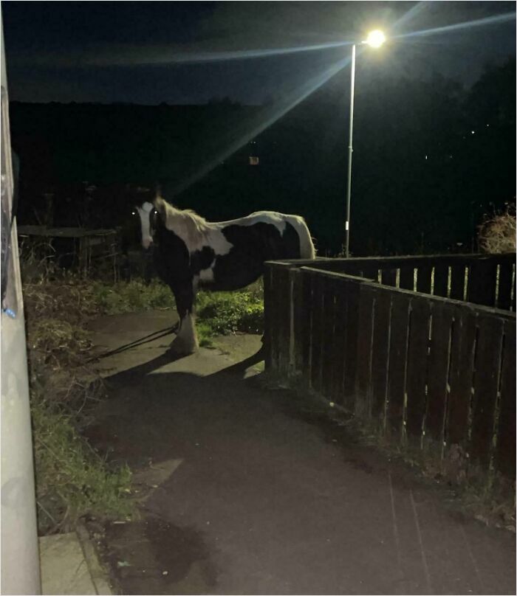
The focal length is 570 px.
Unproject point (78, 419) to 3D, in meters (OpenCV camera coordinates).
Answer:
(-1.71, 1.16, 5.44)

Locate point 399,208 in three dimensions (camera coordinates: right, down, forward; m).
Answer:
(7.94, -5.04, 32.09)

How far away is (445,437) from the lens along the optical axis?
164 inches

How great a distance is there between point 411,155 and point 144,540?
32457 mm

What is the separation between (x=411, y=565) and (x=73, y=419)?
3332 millimetres

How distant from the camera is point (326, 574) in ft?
10.4

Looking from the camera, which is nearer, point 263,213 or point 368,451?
point 368,451

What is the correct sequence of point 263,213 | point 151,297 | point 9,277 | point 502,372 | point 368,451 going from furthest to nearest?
point 151,297 > point 263,213 > point 368,451 > point 502,372 > point 9,277

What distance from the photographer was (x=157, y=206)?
776 cm

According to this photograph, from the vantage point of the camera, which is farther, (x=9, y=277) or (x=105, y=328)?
(x=105, y=328)

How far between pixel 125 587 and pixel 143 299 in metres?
7.92

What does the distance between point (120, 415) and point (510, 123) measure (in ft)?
101

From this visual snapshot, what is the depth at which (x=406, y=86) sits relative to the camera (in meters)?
32.3

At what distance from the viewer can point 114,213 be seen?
2361cm

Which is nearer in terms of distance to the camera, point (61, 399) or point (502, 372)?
point (502, 372)

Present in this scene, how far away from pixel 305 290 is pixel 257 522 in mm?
2924

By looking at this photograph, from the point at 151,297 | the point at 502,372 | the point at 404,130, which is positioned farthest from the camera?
the point at 404,130

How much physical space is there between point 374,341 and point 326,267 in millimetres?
1986

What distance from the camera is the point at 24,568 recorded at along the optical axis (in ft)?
7.16

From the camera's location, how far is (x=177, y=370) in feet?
23.3

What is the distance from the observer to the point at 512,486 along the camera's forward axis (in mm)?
3650

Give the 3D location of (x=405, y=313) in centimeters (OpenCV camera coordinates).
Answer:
(117, 13, 456)

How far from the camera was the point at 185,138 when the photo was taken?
3900cm
